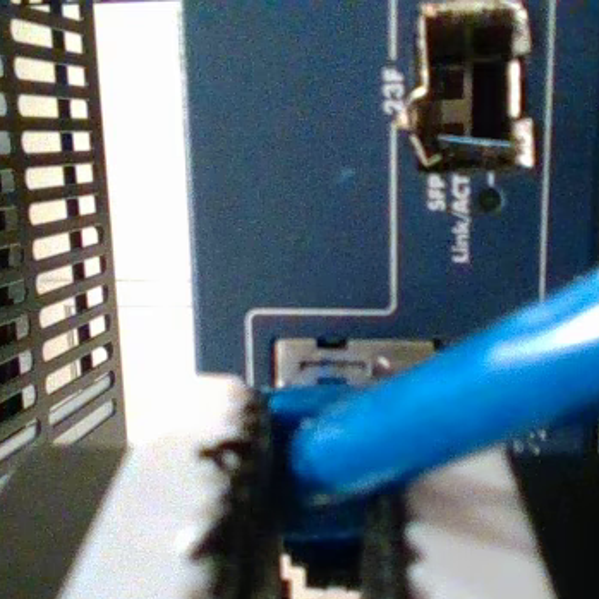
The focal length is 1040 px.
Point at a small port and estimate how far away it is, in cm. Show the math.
Pixel: (464, 112)
Edge pixels: (417, 85), (523, 83)
Size in pixels = √((523 − 417)² + (85 − 83)²) = 106 px
Actual size ≈ 1.1 cm
Distance from the camera = focal length × actual size ÷ size in pixels = 1040 × 1.1 ÷ 106 = 10.8 cm
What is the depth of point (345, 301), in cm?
11.5
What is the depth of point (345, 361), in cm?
11.7
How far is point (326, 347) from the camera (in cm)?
11.7
